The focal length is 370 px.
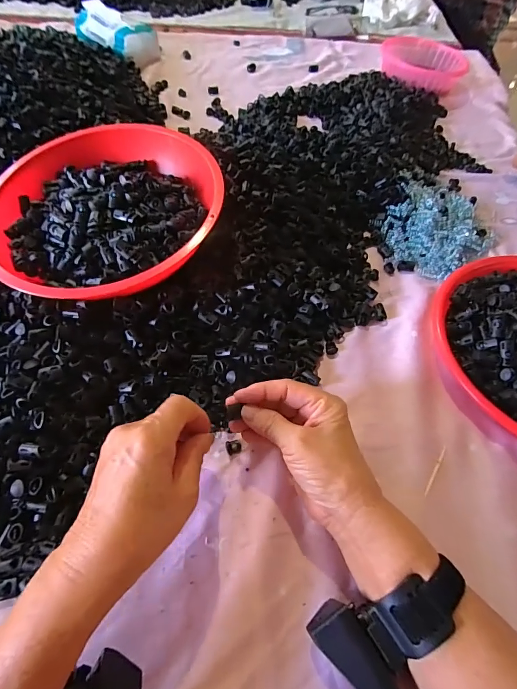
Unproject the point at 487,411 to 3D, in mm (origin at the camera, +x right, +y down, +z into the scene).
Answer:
(218, 63, 349)

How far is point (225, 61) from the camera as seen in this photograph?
0.781 metres

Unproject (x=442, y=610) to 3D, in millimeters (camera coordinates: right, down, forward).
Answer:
(116, 167, 232)

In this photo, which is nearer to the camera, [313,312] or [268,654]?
[268,654]

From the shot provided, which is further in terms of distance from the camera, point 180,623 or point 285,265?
point 285,265

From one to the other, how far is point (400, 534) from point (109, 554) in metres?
0.187

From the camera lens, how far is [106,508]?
0.748ft

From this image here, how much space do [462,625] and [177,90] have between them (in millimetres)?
861

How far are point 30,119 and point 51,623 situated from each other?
53.6 centimetres

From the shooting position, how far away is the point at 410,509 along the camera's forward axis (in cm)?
32.6

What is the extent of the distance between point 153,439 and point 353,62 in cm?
93.0

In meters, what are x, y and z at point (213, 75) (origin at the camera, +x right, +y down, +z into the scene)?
(-0.092, -0.543, 0.744)

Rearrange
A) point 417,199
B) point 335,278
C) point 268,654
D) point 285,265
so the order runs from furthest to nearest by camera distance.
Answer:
1. point 417,199
2. point 335,278
3. point 285,265
4. point 268,654

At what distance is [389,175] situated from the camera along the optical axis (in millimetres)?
510

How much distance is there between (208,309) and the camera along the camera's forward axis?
378mm

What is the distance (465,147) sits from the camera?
0.633 metres

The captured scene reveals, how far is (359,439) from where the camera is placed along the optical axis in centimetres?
35.9

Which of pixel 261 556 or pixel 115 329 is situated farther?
pixel 115 329

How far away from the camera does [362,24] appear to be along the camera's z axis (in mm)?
896

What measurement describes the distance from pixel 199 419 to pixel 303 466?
90 millimetres

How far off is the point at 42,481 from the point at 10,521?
36mm

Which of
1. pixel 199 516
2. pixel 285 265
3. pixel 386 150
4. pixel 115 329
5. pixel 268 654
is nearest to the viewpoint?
pixel 268 654

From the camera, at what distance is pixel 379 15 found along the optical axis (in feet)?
3.024
